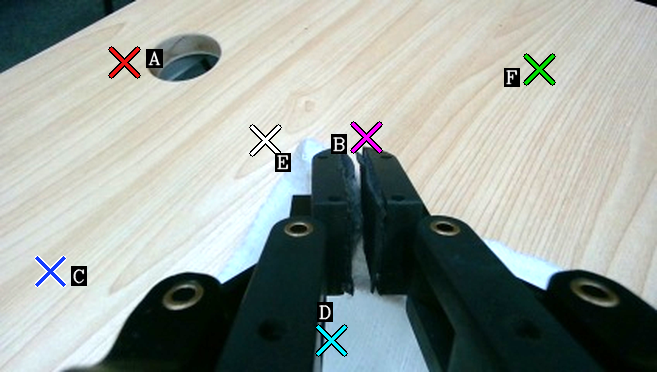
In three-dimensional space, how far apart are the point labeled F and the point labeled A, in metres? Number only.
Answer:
0.276
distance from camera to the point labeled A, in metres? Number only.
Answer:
0.226
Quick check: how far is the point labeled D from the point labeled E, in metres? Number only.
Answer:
0.109
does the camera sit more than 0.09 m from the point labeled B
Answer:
yes
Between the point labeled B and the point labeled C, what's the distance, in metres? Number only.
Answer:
0.166
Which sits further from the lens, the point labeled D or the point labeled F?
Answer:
point labeled F
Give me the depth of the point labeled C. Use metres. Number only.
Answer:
0.151
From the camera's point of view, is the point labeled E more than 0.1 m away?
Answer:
yes
